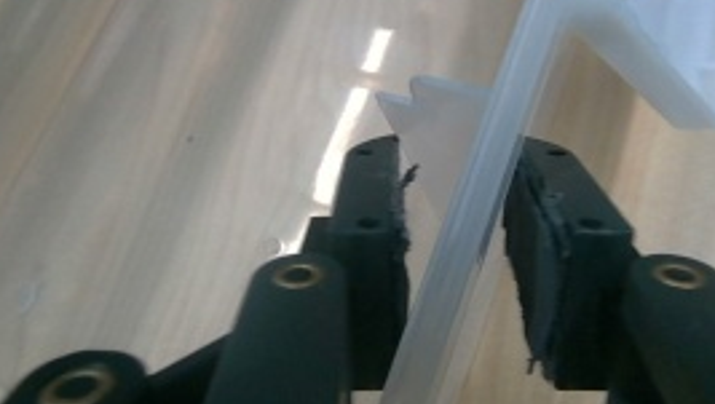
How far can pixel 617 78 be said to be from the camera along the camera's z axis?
0.571ft

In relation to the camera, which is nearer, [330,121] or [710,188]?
[710,188]

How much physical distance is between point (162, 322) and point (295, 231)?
0.167 ft

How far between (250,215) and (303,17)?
0.246ft

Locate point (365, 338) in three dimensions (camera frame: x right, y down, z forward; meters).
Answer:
(0.001, 0.020, 0.084)

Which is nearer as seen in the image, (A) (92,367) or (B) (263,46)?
(A) (92,367)

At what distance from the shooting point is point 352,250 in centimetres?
8.2

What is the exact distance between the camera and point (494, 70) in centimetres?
18.6

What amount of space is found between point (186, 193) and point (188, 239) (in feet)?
0.053

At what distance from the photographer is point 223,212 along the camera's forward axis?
196mm

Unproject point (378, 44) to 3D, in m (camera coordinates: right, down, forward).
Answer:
(0.008, -0.055, 0.200)

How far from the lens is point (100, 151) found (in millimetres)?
217

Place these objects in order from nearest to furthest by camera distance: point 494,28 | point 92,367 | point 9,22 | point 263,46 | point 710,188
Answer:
point 92,367, point 710,188, point 494,28, point 263,46, point 9,22

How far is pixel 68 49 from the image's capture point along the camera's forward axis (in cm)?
23.6

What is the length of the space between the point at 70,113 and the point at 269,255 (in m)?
0.100

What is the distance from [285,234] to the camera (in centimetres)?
18.8

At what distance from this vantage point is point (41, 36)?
0.242 metres

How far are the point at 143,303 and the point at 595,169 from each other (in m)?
0.148

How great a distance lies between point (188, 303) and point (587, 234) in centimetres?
14.4

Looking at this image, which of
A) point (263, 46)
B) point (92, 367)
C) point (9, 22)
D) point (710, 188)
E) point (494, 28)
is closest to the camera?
point (92, 367)

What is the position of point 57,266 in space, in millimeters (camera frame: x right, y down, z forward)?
(-101, 22, 207)

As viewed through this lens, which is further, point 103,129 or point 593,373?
point 103,129

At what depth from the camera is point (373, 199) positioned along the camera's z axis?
91mm
